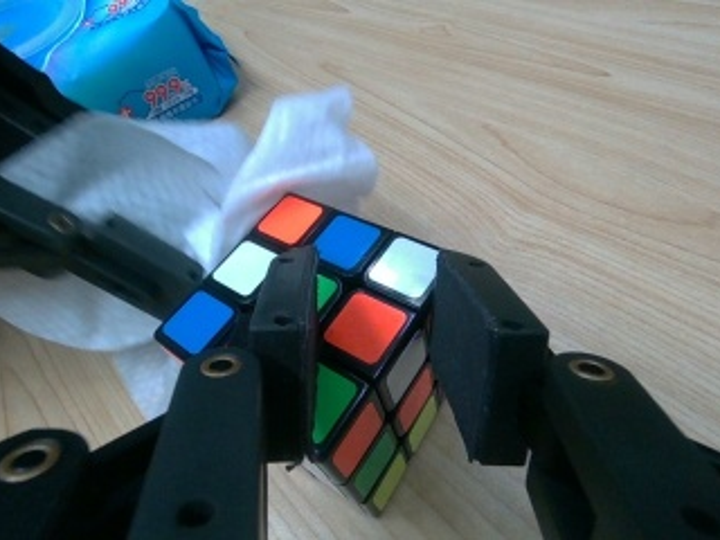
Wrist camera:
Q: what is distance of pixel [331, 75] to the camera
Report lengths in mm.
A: 280 mm.
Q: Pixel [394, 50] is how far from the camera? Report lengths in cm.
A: 28.2 cm.
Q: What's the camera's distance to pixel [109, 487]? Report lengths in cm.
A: 6.0 cm.
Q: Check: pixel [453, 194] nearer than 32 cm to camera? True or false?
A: True.
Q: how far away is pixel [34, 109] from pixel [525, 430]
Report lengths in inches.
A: 6.2 in.
